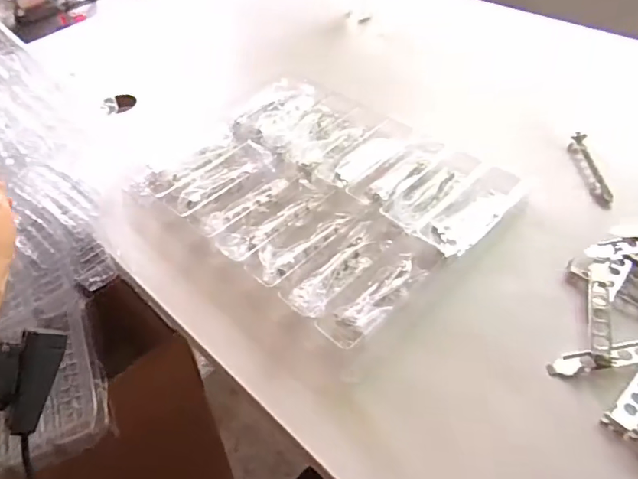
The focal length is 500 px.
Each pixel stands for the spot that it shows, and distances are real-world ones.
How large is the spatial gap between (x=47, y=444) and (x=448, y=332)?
0.425m

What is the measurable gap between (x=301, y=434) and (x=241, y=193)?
30.2 centimetres

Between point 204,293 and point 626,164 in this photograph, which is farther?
point 626,164

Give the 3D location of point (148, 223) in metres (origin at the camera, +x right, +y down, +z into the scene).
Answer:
(-0.216, -0.021, 0.615)

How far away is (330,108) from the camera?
0.755 m

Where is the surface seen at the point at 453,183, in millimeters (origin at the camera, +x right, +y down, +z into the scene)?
(169, -73, 661)

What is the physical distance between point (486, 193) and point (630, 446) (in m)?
0.297

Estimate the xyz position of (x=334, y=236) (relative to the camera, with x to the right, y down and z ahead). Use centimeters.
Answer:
(1.6, -0.5, 58.1)

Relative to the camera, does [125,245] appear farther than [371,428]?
Yes

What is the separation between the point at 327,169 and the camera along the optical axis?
0.642 m

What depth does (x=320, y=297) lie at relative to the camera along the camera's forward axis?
1.648 ft

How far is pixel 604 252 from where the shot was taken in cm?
56.5

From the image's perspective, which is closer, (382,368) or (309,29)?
(382,368)

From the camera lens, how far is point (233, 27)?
0.999 meters

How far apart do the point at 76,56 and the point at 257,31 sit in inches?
13.98

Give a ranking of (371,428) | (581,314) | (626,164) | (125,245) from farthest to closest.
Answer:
1. (626,164)
2. (125,245)
3. (581,314)
4. (371,428)

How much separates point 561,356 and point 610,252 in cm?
13.9

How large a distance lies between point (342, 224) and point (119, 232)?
0.271 metres

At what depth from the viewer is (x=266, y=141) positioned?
2.230 feet

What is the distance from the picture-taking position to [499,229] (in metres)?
0.616

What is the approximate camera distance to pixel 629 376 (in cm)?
48.4

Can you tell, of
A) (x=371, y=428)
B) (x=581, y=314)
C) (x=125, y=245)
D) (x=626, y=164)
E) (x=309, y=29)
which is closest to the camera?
(x=371, y=428)

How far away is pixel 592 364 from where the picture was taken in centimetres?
49.3
